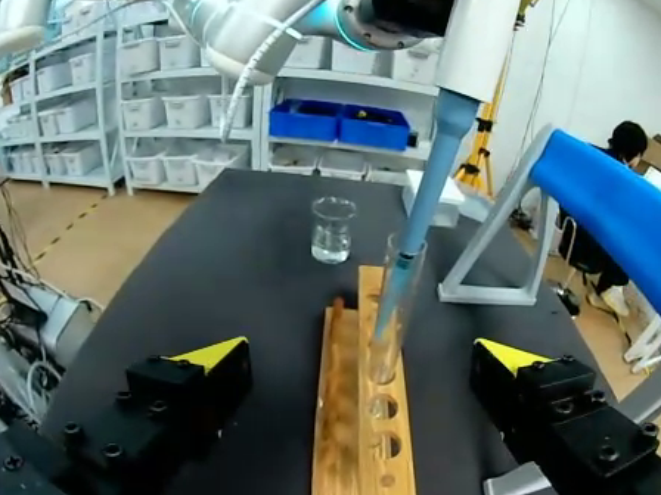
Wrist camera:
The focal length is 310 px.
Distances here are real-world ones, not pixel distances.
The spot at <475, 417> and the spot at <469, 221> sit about 0.457 m from each other.
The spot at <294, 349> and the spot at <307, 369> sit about 0.030 m from each other.
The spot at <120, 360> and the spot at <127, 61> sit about 2.167 m from each other.
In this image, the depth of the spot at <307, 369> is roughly 0.316 m.
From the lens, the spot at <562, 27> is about 1.513 m away.
